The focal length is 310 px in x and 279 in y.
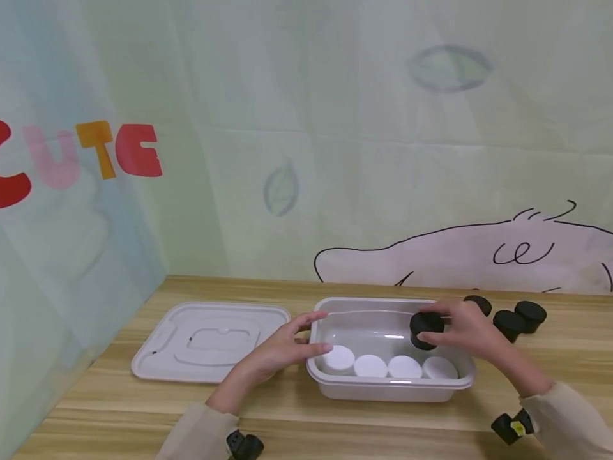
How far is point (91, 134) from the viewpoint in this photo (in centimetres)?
47.4

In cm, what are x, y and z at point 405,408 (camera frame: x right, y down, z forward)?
(13.5, 27.0, 41.4)

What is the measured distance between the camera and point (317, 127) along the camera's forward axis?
0.50 meters

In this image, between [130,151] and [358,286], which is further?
[358,286]

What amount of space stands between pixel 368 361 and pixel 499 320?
0.850 feet

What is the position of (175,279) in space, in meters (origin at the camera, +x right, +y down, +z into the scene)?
(-0.279, 0.118, 0.698)

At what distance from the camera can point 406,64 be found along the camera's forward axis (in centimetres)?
43.3

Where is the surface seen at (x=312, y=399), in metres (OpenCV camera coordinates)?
(0.009, 0.263, 0.438)

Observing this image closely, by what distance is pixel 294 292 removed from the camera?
2.098 feet

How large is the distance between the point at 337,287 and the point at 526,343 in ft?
1.16

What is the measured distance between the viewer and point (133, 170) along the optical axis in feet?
1.83

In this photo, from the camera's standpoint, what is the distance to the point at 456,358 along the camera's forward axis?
43.2cm

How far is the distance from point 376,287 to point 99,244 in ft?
1.62

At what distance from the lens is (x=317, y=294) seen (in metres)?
0.64

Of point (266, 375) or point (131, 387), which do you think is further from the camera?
point (131, 387)

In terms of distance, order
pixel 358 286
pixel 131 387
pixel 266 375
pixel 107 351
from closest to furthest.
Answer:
pixel 266 375
pixel 131 387
pixel 107 351
pixel 358 286

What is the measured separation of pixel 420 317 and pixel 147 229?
1.679 feet

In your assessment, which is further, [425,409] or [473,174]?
[473,174]

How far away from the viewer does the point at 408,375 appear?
1.371ft

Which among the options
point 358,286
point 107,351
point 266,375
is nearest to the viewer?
point 266,375

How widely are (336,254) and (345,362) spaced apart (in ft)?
0.81

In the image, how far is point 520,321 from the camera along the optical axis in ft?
1.66

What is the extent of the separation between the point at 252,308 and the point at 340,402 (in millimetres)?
239
